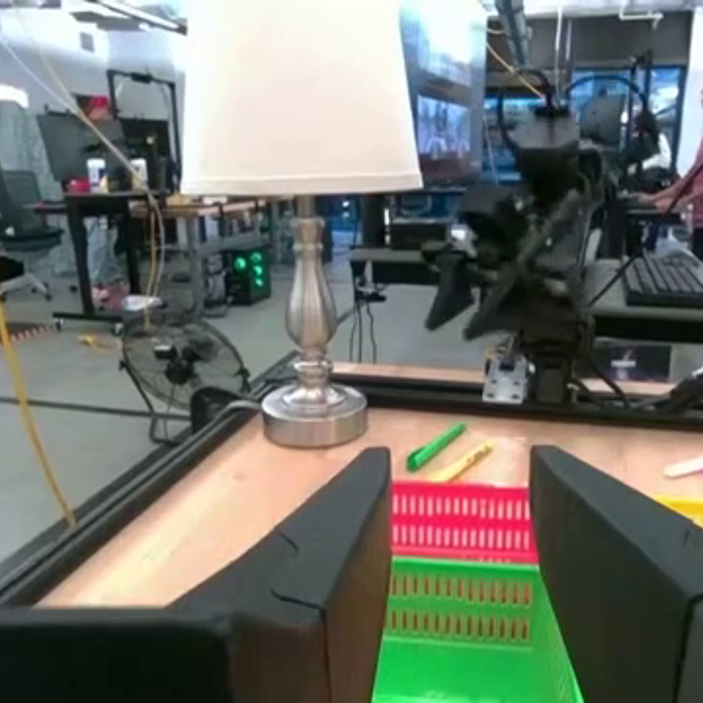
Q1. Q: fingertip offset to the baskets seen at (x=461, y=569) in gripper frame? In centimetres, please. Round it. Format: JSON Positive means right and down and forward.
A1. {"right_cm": 3, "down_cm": 21, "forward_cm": 24}

